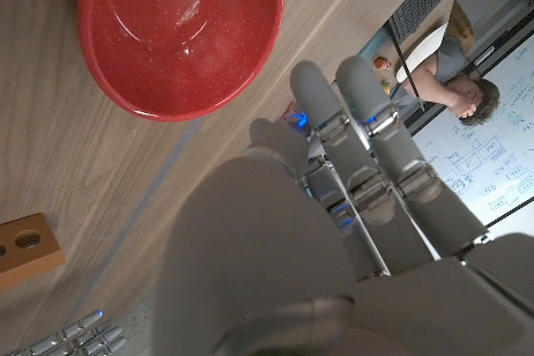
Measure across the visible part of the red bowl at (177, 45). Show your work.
True size ≈ 15.5 cm
Edge pixels: (84, 56), (267, 56)
Apparent size = 267 - 84 = 183 px
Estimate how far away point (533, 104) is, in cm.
156.0
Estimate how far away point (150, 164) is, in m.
0.38
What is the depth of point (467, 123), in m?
1.33
